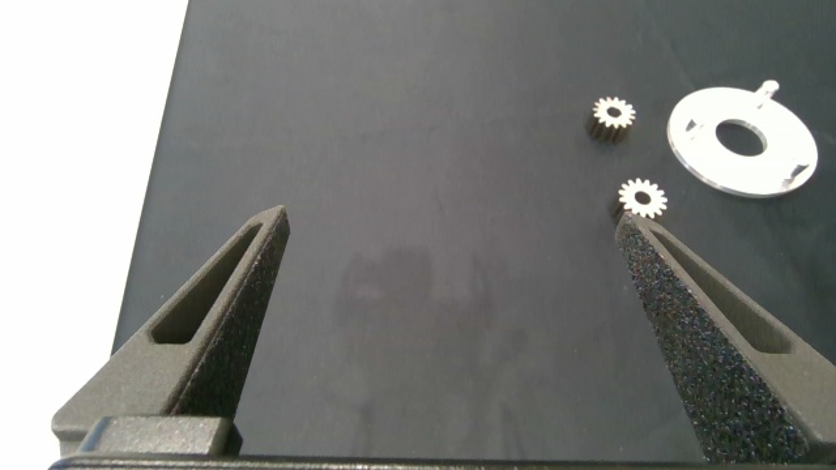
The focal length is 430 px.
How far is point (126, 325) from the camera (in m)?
0.357
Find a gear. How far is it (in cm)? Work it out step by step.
Location: (614, 112)
Endpoints: (602, 140), (619, 99)
Size in the image = √((619 − 602)² + (140 − 99)²) = 44 px
Actual size ≈ 4.5 cm
Distance from the camera = focal length × actual size ÷ size in the image = 430 × 4.5 ÷ 44 = 44.0 cm
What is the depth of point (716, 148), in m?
0.423
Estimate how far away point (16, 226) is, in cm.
40.5
